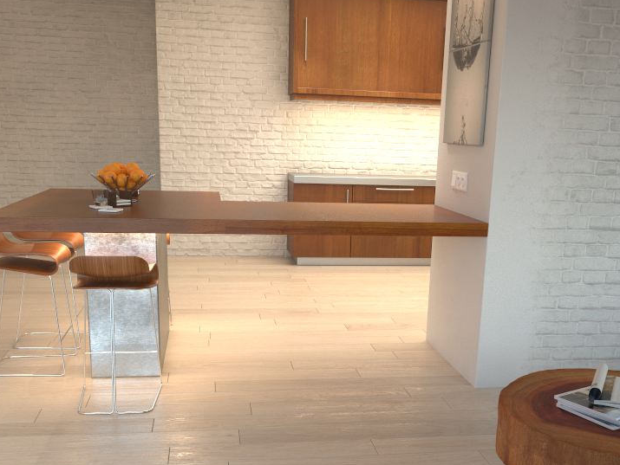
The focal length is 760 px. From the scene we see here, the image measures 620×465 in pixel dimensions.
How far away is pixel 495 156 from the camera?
394cm

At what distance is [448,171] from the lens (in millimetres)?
4682

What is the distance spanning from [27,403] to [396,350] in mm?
2239

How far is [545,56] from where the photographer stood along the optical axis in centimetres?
391

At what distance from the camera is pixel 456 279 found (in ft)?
14.7

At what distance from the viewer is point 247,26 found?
8062 millimetres

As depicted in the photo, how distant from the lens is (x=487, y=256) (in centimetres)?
401

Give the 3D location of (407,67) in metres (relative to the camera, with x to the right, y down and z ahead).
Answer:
(1.00, -1.65, 7.94)

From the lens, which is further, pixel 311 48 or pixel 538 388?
pixel 311 48

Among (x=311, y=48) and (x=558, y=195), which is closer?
(x=558, y=195)

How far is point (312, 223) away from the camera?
386 centimetres

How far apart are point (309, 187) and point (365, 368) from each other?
3564 mm

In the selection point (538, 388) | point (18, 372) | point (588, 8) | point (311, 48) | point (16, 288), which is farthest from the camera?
point (311, 48)

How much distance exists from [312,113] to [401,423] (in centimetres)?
520

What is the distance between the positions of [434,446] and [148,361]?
172 cm

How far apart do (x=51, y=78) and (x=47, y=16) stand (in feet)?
2.20

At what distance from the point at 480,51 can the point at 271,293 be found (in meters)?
3.03

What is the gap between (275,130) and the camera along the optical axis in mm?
8229

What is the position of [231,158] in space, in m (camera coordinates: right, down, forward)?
(-0.82, -0.76, 8.21)

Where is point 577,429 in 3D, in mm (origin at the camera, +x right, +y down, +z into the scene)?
(870, 637, 2353)

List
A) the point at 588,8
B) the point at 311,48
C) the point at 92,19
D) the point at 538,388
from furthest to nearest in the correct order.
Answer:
the point at 92,19, the point at 311,48, the point at 588,8, the point at 538,388

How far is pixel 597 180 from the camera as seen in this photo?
13.2 feet

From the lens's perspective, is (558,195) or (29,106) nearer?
(558,195)
